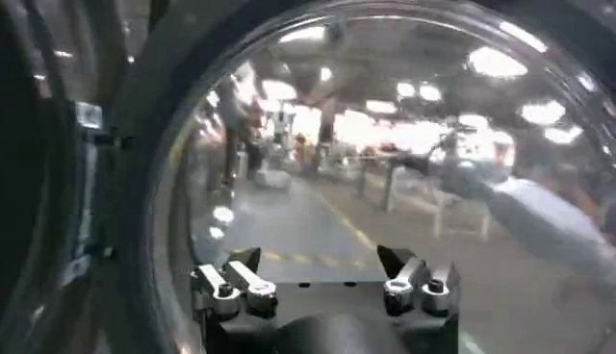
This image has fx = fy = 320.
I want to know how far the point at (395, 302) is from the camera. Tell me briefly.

Roughly 5.5 inches from the viewpoint.

